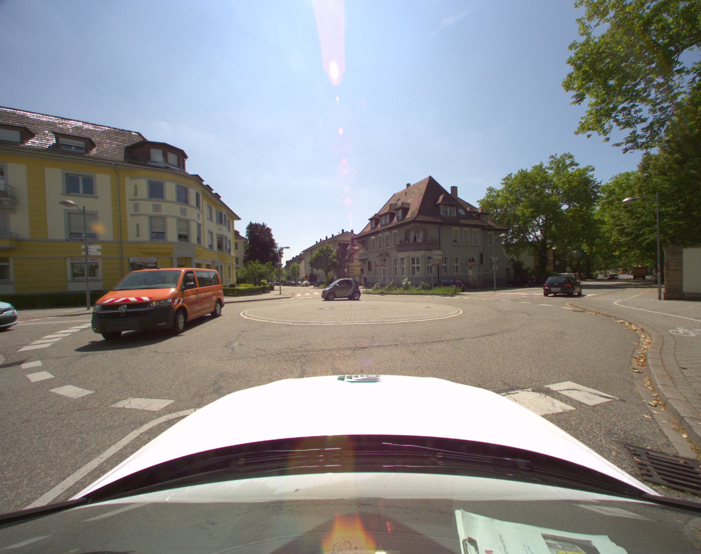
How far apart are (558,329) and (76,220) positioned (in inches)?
1222

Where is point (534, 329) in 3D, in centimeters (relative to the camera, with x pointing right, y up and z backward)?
(488, -146, -715)

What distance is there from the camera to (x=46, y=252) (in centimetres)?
1959

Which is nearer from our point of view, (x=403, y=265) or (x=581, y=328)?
(x=581, y=328)

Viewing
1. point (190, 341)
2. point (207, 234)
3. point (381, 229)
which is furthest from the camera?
point (381, 229)

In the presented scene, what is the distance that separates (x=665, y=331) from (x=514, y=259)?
48.6 meters

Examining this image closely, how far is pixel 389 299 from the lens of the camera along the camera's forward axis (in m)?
19.4

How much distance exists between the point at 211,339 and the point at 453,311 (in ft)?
28.9

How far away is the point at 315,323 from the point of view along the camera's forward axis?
813 cm

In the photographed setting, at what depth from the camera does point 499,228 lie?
3879 cm

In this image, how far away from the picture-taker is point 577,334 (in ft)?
21.9

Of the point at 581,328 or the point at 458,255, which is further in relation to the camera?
the point at 458,255

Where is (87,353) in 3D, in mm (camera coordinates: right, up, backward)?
(-6047, -1728, -5922)

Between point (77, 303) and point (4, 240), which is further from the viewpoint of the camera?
point (4, 240)

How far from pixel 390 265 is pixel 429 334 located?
3012 centimetres

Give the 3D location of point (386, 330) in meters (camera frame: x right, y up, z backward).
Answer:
(0.84, -1.45, -6.98)

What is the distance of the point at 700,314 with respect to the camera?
29.0ft

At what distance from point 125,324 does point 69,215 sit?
22.0m

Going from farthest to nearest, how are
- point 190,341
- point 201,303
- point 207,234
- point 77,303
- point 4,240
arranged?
point 207,234 > point 4,240 > point 77,303 > point 201,303 > point 190,341

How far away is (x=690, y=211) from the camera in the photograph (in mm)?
13672

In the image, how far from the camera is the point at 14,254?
18805 millimetres

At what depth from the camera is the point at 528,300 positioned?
15965 millimetres

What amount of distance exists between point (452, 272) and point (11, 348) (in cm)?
3455
